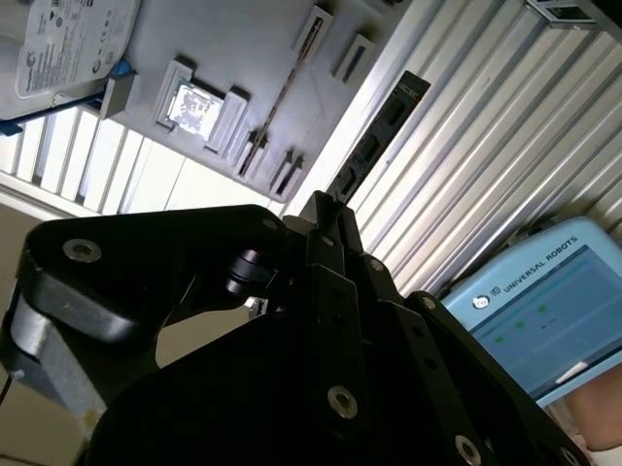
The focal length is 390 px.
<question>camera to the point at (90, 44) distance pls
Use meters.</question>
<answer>Its depth is about 0.240 meters.</answer>
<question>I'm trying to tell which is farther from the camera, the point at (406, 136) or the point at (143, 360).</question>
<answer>It's the point at (406, 136).</answer>
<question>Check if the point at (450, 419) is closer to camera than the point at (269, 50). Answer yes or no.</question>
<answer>yes</answer>
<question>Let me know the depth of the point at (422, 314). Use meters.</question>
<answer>About 0.112 meters from the camera.</answer>
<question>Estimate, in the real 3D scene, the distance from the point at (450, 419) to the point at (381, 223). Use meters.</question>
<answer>approx 0.320 meters</answer>
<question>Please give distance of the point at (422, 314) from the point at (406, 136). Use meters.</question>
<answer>0.255 meters</answer>
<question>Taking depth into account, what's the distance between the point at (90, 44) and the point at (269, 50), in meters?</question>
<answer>It comes to 0.123 meters.</answer>
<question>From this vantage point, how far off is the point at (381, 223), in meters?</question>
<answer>Roughly 0.381 meters.</answer>
